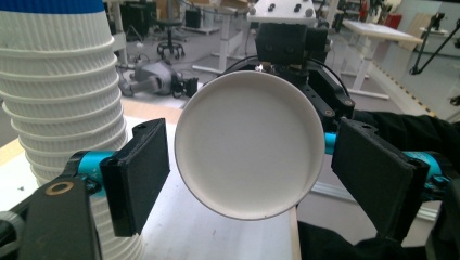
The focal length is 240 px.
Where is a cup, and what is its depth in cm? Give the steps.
Position in the image: (246, 143)
Edges: (175, 145), (323, 145)
Size in pixels = 323 - 175 = 148 px
Actual size ≈ 5.5 cm
Distance from the camera = focal length * actual size / size in pixels = 240 * 5.5 / 148 = 8.9 cm
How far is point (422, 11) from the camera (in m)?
3.11
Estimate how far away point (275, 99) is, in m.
0.09
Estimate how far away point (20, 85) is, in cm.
14.7
